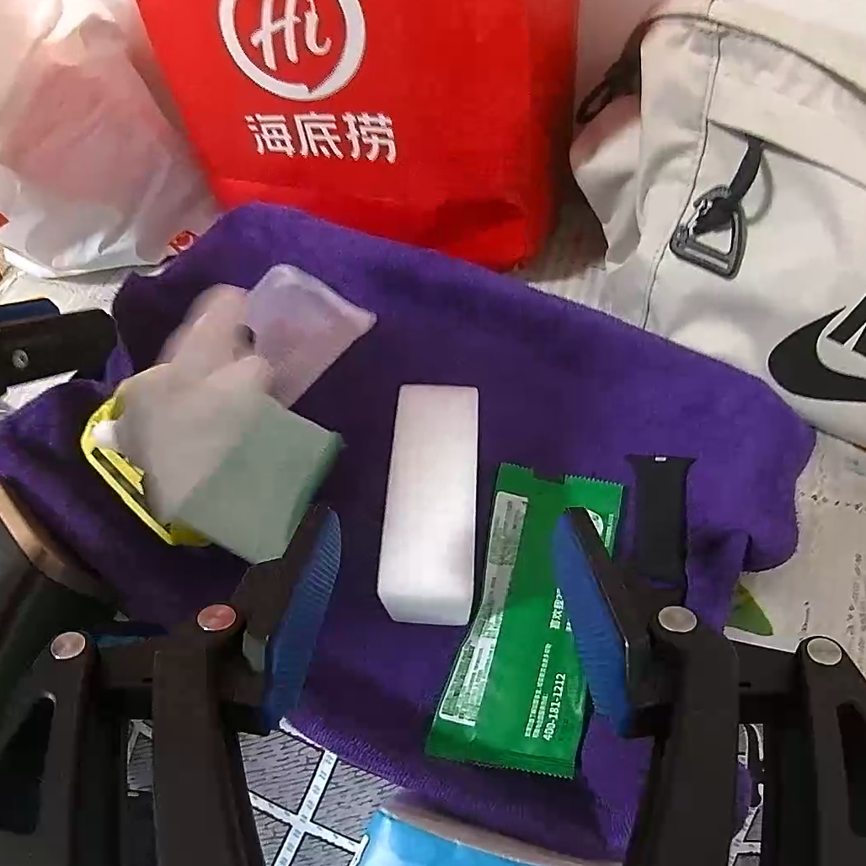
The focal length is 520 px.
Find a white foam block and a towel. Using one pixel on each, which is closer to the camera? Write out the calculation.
White foam block: at (428, 548), depth: about 15.7 cm
Towel: at (578, 388), depth: about 24.3 cm
Comparison: 15.7 < 24.3
Closer: white foam block
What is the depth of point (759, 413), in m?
0.199
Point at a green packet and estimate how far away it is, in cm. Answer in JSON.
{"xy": [512, 704], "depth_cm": 16.5}
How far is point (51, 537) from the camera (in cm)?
17.0
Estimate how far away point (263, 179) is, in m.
0.291
